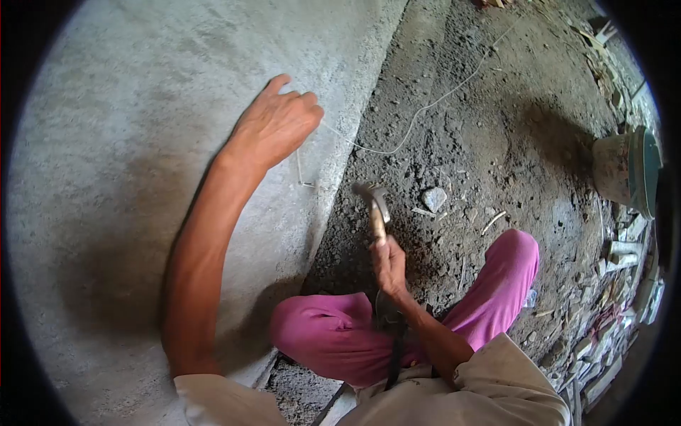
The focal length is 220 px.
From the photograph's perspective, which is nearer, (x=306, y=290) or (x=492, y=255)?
(x=492, y=255)

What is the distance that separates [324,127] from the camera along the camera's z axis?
41.4cm

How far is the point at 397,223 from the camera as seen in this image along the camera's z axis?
2.212ft

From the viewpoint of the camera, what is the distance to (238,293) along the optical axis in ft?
1.118

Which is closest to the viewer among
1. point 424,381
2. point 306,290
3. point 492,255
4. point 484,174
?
point 424,381

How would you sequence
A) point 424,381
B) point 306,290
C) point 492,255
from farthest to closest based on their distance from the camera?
point 306,290 → point 492,255 → point 424,381

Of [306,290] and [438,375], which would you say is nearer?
[438,375]

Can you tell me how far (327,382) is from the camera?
71.4 centimetres

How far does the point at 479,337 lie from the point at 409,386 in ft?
0.598

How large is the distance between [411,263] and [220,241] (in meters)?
0.606

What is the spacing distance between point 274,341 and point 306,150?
0.358m

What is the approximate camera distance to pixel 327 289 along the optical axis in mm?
730

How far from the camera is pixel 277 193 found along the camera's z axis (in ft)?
1.167

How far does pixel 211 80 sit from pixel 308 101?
11.7 cm

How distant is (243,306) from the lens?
367 millimetres

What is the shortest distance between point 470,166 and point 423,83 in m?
0.322

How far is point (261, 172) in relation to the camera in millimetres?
209

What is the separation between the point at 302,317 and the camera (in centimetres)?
34.0

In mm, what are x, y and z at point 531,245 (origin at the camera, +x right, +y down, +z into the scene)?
(386, 57, 312)

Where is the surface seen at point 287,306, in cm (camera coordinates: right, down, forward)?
(-9.5, 15.9, 35.8)

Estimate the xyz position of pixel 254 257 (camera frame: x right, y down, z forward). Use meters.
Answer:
(-0.151, 0.070, 0.359)

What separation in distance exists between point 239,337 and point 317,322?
7.45 inches

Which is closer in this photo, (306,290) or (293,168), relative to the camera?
(293,168)
